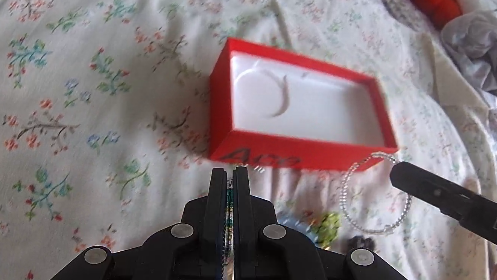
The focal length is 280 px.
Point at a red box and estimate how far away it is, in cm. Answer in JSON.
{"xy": [282, 108], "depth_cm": 24.6}
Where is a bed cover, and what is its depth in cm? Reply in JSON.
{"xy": [85, 15], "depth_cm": 24.6}
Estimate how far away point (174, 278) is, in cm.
6.2
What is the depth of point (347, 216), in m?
0.24
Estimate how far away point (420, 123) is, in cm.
39.6
